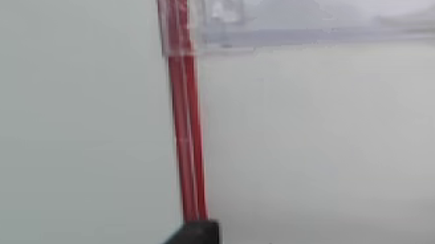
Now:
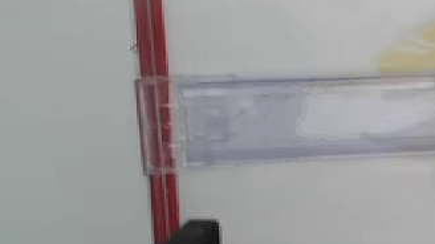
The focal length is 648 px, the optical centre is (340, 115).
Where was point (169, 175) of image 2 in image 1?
[187, 58]
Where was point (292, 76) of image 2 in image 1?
out of view
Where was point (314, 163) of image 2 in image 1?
[330, 48]
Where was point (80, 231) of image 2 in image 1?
[101, 118]
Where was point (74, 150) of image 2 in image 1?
[95, 34]
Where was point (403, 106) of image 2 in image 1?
out of view
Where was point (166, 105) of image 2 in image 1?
out of view
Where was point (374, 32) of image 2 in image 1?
out of view
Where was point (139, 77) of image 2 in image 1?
out of view
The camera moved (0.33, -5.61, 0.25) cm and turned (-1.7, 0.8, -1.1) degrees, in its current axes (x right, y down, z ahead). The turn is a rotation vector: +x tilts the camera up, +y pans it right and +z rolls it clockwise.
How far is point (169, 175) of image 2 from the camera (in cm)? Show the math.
Same point in image 1: (187, 58)
Lens distortion: small
With the camera's turn undone = (187, 58) rotated by (1.7, -0.8, 1.1) degrees = (178, 35)
Disparity in y = 35 - 175 = -140 px
Pixels from centre = 35 - 115 = -80 px
Depth = (focal length · move down - pixels from centre · move ahead) / disparity = (648 · (-5.61) - (-80) · 0.25) / (-140) = (-3635.28 - (-20)) / (-140) = -3615.28 / (-140) = 25.8 cm
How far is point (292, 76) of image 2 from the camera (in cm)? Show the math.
Same point in image 1: out of view, so can't triangulate
Depth by eye ≈ 25.7 cm
